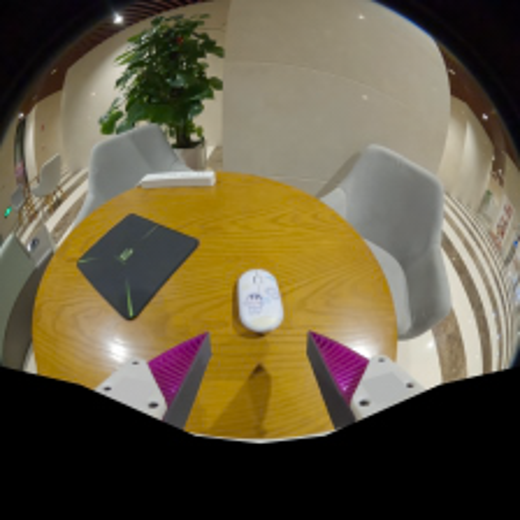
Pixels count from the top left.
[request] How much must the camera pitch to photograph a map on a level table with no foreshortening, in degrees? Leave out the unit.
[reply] 43
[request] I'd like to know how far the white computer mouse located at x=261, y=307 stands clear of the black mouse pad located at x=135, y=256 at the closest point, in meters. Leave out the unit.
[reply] 0.119
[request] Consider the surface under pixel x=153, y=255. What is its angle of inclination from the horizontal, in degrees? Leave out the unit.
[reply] 1
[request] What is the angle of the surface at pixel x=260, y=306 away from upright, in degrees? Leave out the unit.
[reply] 89
